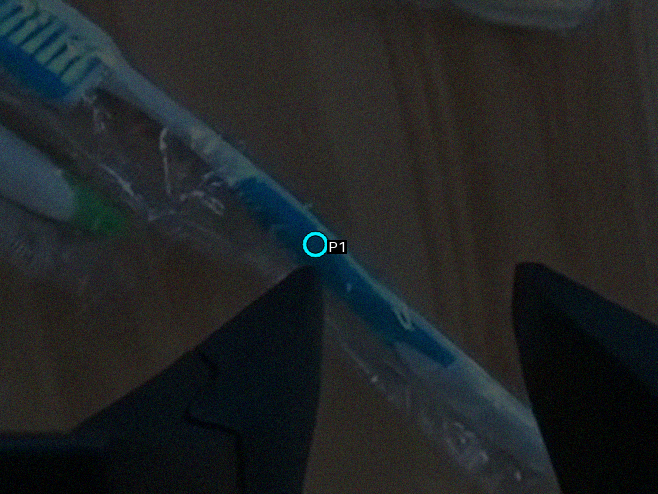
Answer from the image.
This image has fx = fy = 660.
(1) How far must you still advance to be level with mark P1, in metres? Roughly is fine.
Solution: That'd be 0.03 m.
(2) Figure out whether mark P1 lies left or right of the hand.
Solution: Left, no doubt.
